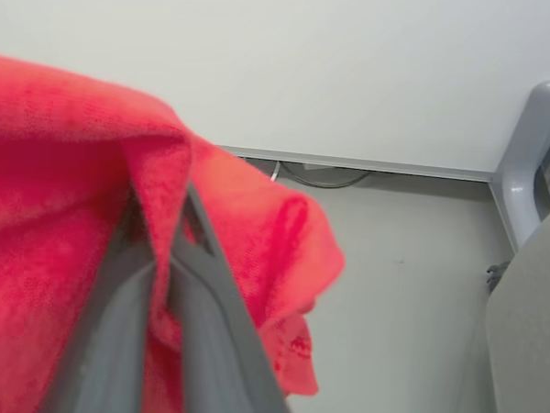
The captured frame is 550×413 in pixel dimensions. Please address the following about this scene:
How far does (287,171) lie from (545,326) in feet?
1.624

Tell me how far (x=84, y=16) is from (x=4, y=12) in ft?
0.484

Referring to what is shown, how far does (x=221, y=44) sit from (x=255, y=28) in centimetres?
5.5

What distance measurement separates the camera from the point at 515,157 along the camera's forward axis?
28.40 inches

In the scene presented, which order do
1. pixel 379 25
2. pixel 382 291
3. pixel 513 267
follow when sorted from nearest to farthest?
1. pixel 513 267
2. pixel 379 25
3. pixel 382 291

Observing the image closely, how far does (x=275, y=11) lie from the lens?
23.26 inches

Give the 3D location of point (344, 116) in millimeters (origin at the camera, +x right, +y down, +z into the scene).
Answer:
(101, -137, 704)

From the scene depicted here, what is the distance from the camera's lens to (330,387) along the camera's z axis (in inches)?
23.24

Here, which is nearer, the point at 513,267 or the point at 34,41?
the point at 513,267

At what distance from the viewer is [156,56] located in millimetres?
655

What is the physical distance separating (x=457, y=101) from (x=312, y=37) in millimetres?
220

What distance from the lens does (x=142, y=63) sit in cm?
66.7

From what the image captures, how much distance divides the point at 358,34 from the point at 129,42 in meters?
0.331

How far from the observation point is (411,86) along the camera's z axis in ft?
2.156

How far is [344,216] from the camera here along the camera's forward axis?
78.7 cm

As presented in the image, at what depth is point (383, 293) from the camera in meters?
0.692

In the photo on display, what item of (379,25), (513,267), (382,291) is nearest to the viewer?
(513,267)

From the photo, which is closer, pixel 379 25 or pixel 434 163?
pixel 379 25

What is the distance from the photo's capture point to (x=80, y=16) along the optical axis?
0.612 m

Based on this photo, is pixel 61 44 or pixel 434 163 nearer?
pixel 61 44

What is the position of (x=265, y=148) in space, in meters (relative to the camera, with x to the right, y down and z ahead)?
(-0.017, -0.099, 0.767)

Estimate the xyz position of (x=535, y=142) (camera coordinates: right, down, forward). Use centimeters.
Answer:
(35.4, -9.1, 69.8)

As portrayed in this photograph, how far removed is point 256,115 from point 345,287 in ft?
0.954
